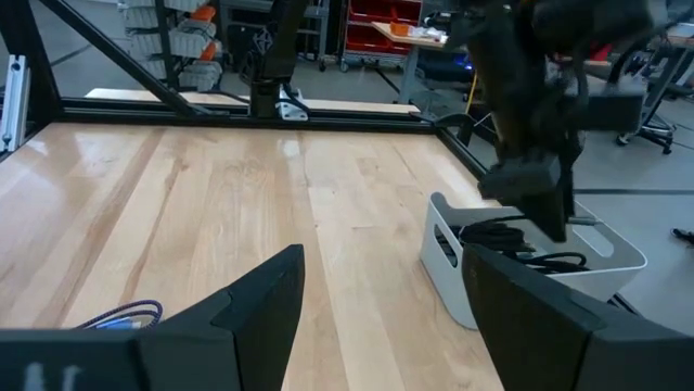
how far r the fingers from the small white plastic bin at (605, 275)
322 millimetres.
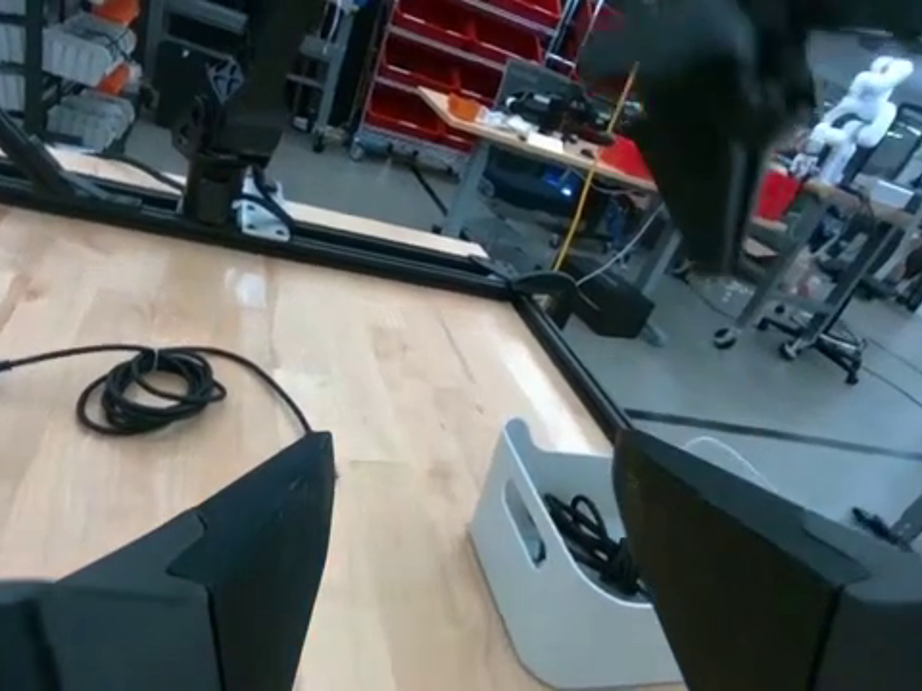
how far r the fingers from the small white plastic bin at (586, 634)
232 millimetres.
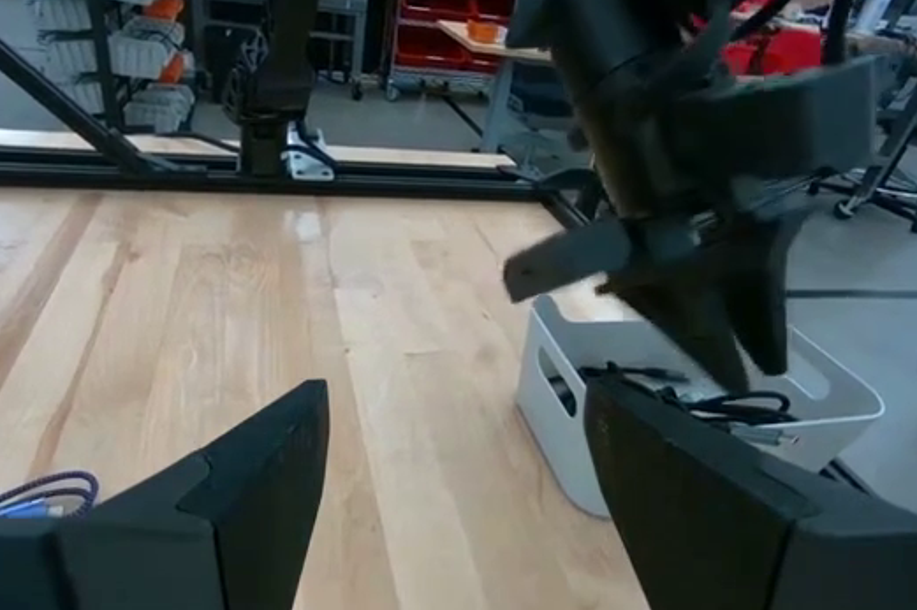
how far r the fingers from the small white plastic bin at (595, 338)
338 millimetres.
